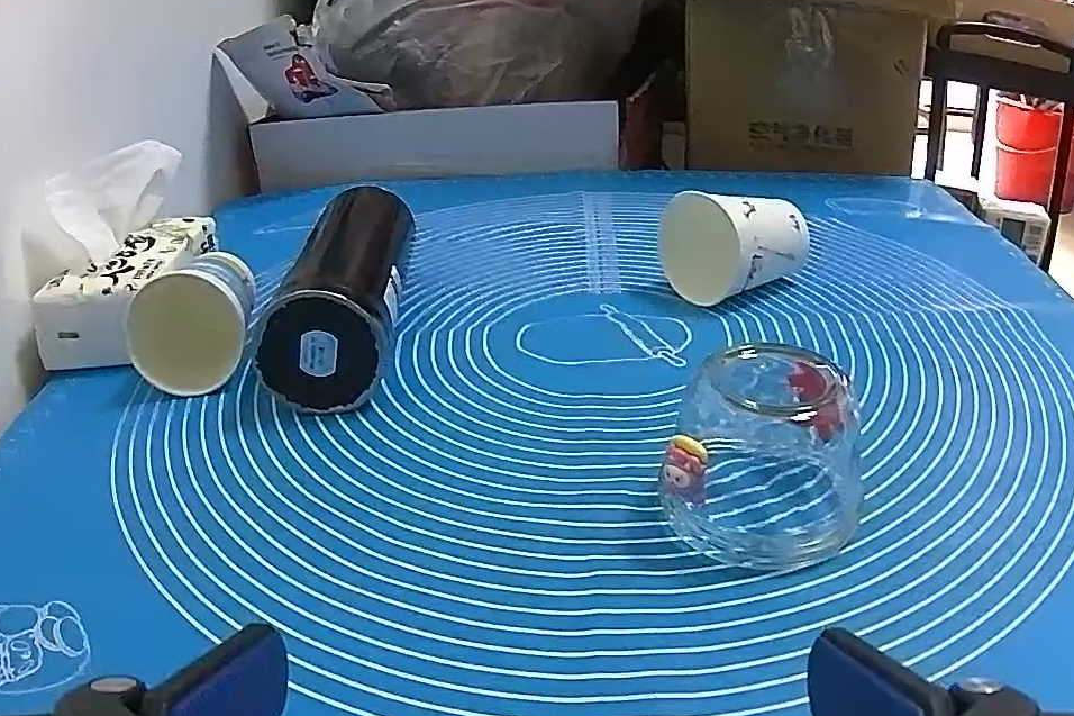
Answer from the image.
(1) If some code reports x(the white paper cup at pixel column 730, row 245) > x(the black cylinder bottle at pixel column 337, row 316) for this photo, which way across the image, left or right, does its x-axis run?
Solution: right
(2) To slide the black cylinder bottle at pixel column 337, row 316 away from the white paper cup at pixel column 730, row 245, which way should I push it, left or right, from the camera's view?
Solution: left
